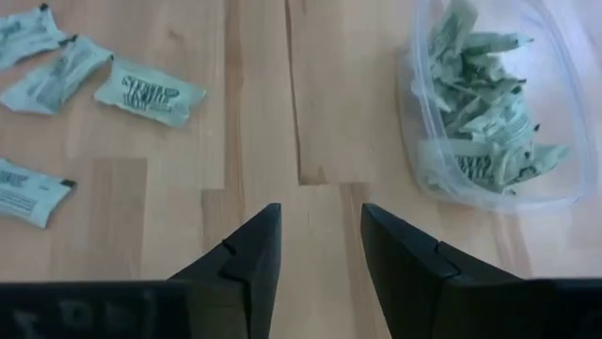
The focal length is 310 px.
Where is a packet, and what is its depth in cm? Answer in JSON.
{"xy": [34, 191], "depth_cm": 15.7}
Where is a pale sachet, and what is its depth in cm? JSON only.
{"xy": [141, 89], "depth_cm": 18.1}
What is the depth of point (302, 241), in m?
0.174
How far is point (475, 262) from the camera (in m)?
0.068
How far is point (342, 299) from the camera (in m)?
0.168
